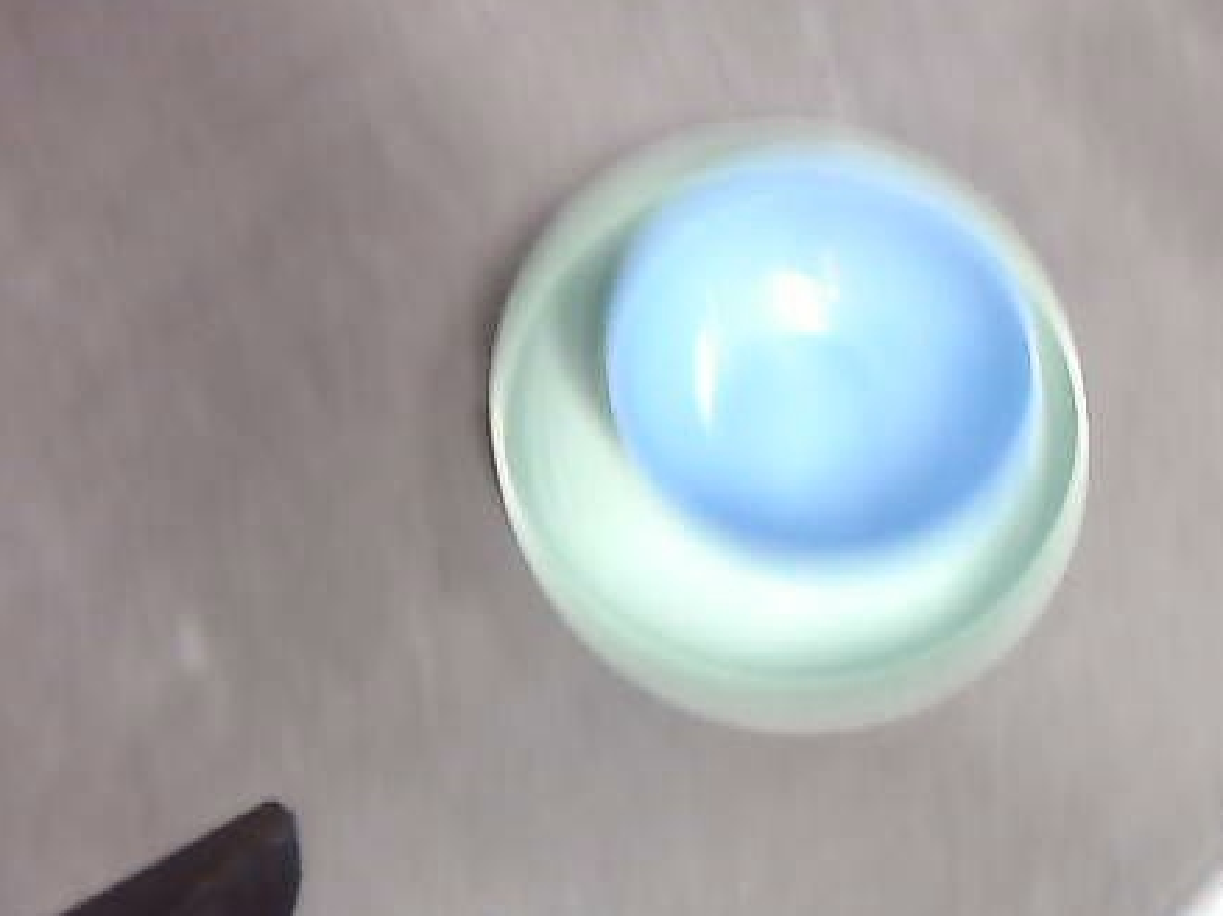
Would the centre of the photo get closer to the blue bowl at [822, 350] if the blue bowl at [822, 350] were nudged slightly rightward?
no

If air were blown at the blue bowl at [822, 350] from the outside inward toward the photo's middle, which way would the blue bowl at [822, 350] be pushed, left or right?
left

